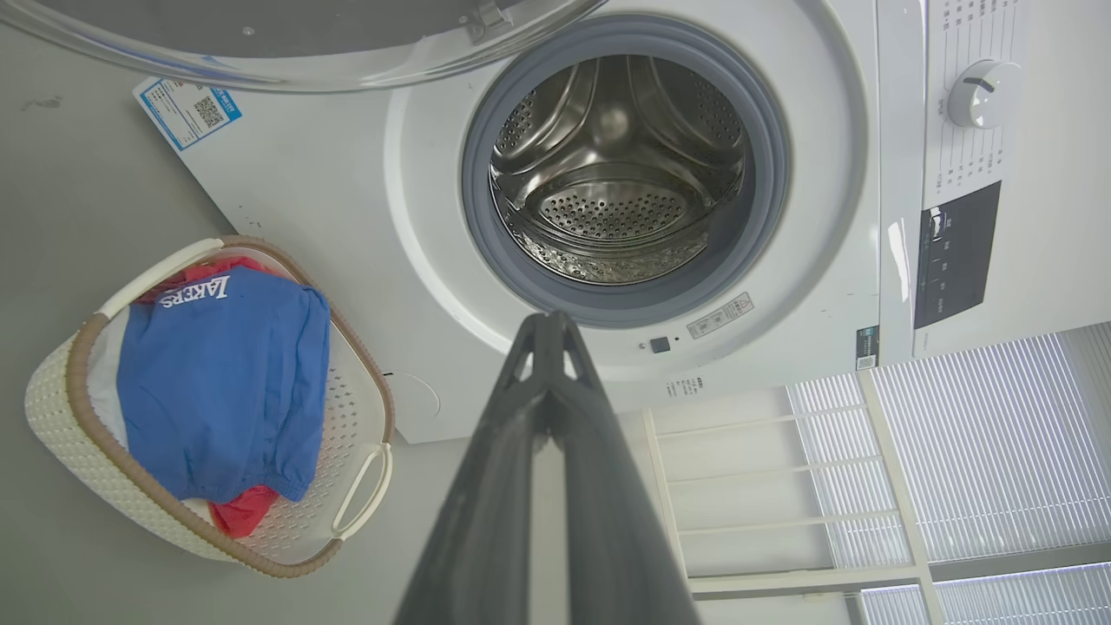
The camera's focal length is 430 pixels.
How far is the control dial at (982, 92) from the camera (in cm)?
35.0
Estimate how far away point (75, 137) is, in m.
0.408
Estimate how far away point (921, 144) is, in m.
0.380
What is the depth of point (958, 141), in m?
0.379
